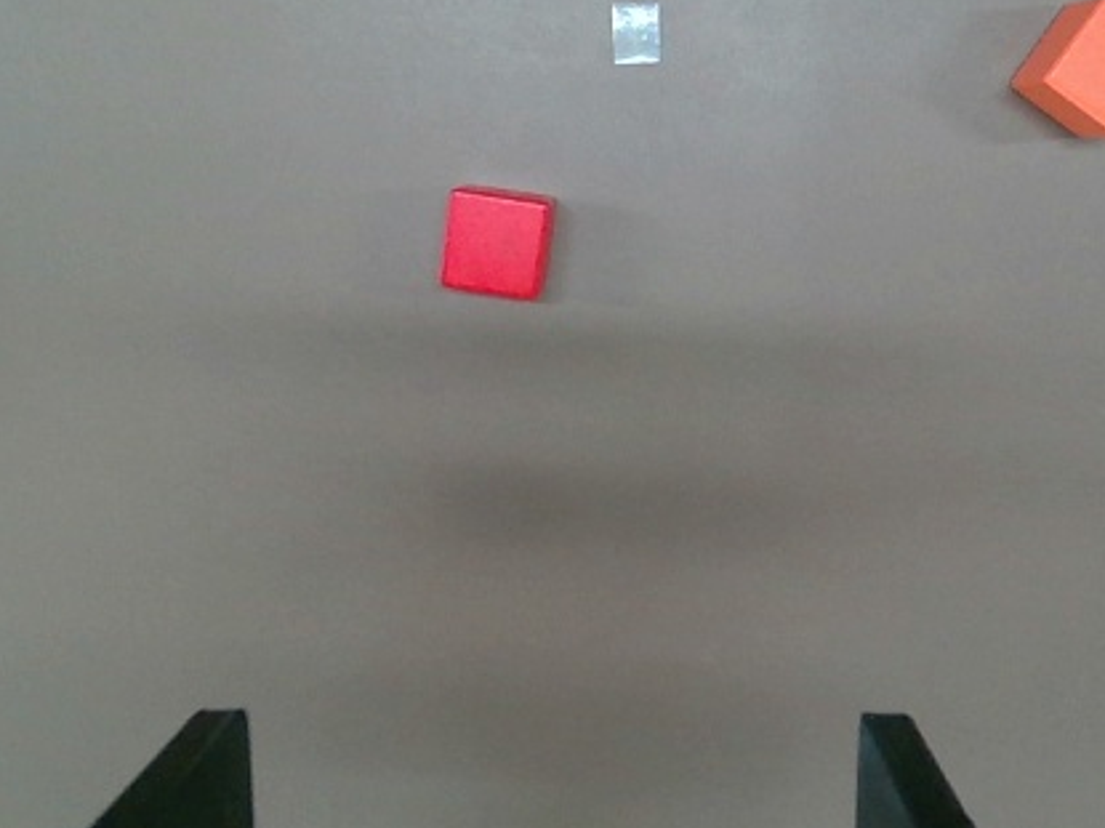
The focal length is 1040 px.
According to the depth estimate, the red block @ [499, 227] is 0.506 m from the camera.
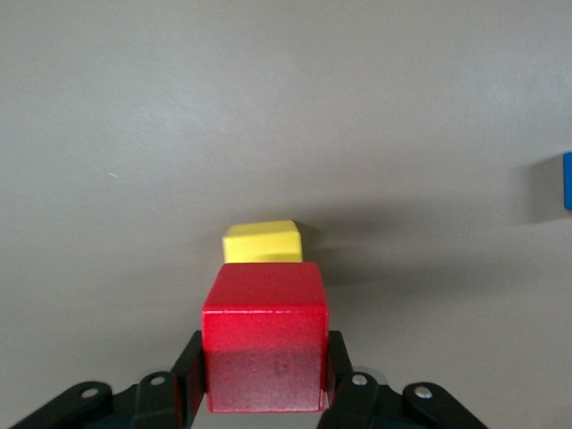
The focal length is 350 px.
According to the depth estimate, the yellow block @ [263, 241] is 0.234 m from the camera.
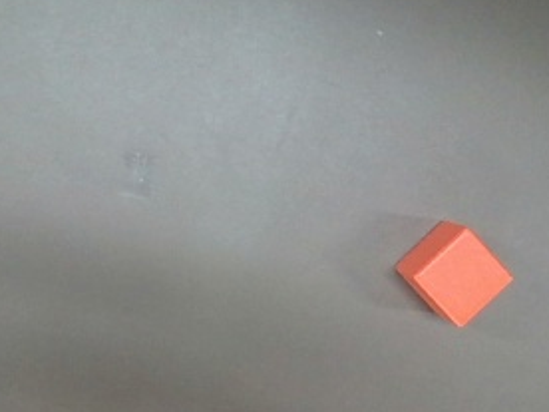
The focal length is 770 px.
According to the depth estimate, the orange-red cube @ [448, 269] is 0.518 m from the camera.
